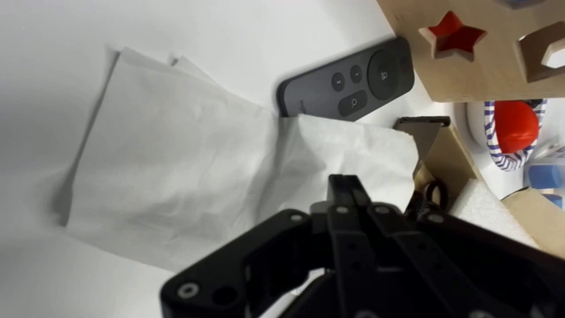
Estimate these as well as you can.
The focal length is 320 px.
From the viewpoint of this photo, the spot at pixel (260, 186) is 21 centimetres away.
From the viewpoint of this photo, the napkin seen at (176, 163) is 17 centimetres away.
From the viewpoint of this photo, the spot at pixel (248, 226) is 20 centimetres away.
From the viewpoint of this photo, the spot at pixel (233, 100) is 19 centimetres away.
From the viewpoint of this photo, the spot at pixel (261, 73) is 20 centimetres away.
